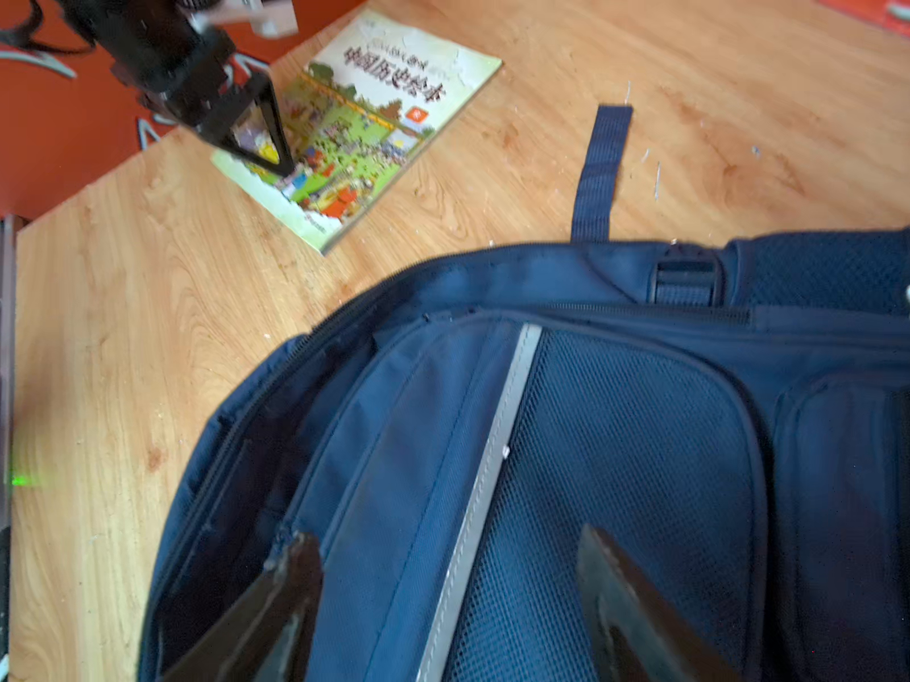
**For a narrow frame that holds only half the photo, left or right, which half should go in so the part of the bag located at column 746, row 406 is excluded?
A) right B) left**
B) left

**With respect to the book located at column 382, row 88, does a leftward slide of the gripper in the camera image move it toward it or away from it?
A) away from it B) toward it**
B) toward it

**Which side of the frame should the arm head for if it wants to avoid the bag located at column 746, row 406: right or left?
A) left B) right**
A) left

